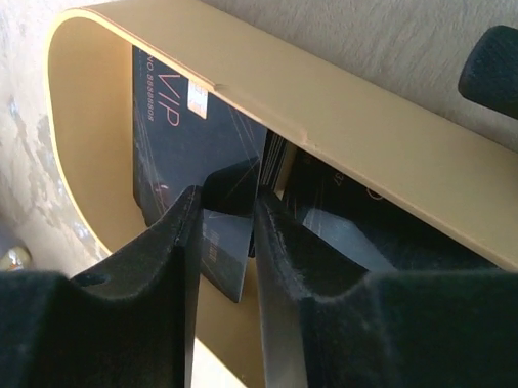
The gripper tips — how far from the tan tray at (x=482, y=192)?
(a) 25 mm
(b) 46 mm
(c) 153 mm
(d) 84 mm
(d)

